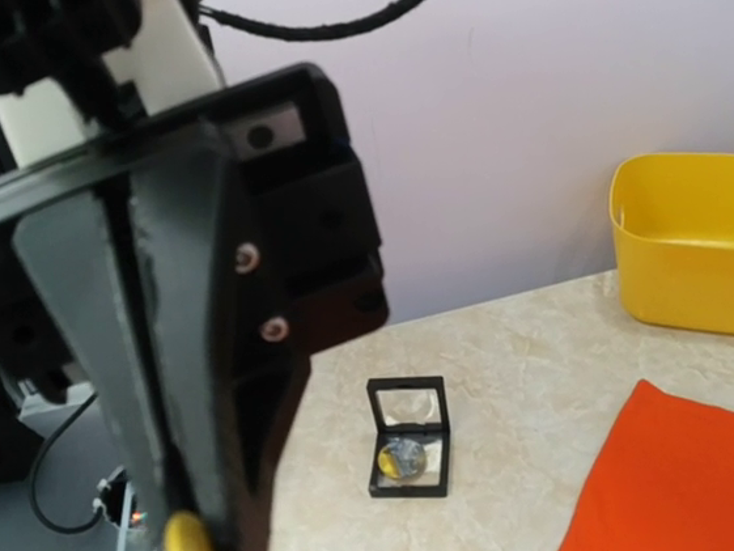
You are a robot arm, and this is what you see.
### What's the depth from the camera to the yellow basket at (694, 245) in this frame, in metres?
It's about 0.605 metres away.

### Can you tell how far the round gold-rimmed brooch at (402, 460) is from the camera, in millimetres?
The round gold-rimmed brooch at (402, 460) sits about 585 millimetres away.

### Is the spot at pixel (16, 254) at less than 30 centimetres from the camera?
Yes

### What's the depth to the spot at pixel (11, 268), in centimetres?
Its depth is about 13.5 centimetres.

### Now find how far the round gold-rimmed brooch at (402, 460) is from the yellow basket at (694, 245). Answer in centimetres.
About 34.3 centimetres.

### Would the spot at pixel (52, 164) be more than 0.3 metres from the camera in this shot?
No

